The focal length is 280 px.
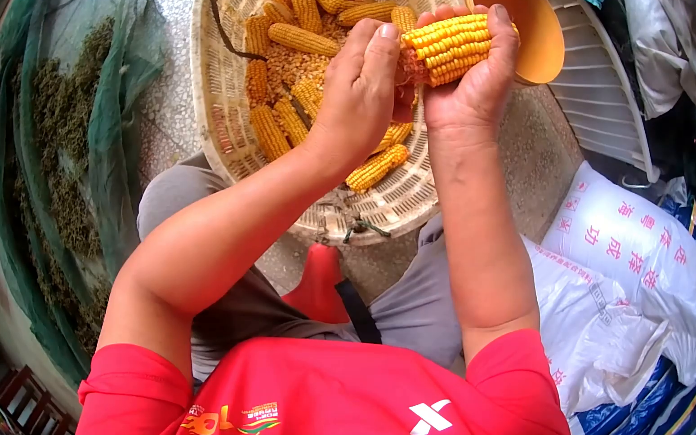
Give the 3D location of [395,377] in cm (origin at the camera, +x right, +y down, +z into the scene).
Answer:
(4.8, 15.5, 23.3)

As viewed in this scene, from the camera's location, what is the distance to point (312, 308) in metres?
0.533

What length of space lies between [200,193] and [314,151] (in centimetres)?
14.6

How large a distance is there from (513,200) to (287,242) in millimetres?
746

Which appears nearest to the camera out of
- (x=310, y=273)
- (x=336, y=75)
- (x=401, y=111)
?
(x=336, y=75)

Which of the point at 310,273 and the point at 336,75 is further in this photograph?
the point at 310,273

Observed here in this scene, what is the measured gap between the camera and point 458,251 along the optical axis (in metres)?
0.247

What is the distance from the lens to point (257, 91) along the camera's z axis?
1.670ft

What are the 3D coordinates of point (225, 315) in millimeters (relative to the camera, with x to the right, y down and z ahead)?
(-148, 120, 300)

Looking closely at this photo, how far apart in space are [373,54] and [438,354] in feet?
1.187

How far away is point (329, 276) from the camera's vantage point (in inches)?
25.16

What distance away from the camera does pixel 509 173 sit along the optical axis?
787 mm

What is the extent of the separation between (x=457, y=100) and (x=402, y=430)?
26.8 centimetres

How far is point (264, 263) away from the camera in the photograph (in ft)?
2.492

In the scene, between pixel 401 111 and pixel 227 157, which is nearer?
pixel 401 111

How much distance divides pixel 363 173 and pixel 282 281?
0.408 meters

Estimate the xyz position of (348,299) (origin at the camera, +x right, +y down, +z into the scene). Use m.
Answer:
(0.001, 0.144, 0.468)

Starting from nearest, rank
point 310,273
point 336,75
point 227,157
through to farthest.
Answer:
point 336,75 < point 227,157 < point 310,273

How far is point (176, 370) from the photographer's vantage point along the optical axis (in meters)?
0.155

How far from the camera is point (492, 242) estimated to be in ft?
0.727

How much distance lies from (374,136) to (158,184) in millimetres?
224

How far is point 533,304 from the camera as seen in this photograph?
23.9 cm
